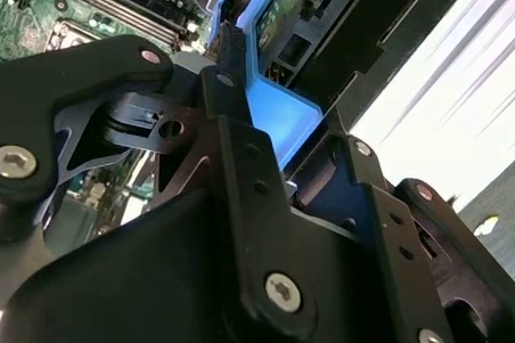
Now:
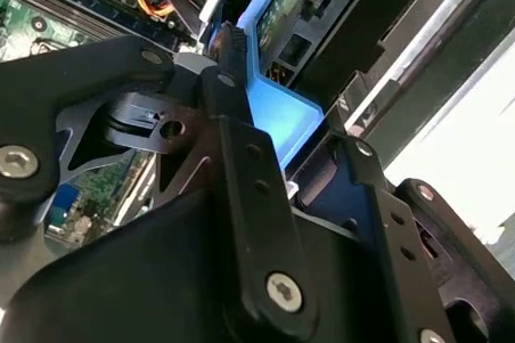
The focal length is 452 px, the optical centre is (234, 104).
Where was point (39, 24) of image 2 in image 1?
[61, 4]
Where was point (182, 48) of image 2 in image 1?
[190, 25]
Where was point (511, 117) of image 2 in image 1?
[486, 91]
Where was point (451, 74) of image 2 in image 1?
[415, 31]
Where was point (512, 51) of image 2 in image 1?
[485, 30]
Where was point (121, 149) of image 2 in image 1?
on the gripper
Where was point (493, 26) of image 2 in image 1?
out of view
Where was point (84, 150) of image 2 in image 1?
on the gripper
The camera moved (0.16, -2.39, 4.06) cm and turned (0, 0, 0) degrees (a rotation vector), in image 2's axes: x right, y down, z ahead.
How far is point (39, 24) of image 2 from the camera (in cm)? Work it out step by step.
Match in image 1: (61, 4)
Lens distortion: small
With the camera's turn undone = (61, 4) rotated by (0, 0, 0) degrees = (61, 4)
Disparity in x = 61 − 39 = 22 px
Pixels from centre = 61 − 234 = -173 px
Depth = (focal length × move right − pixels from centre × move ahead) / disparity = (452 × 0.16 − (-173) × 4.06) / 22 = (72.32 − (-702.38)) / 22 = 774.7 / 22 = 35.2 cm
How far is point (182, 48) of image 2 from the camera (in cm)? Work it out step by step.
Match in image 1: (190, 25)
Lens distortion: small
With the camera's turn undone = (190, 25) rotated by (0, 0, 0) degrees = (190, 25)
Disparity in y = 25 − 48 = -23 px
Pixels from centre = 25 − 104 = -79 px
Depth = (focal length × move down − pixels from centre × move ahead) / disparity = (452 × (-2.39) − (-79) × 4.06) / (-23) = (-1080.28 − (-320.74)) / (-23) = -759.54 / (-23) = 33.0 cm
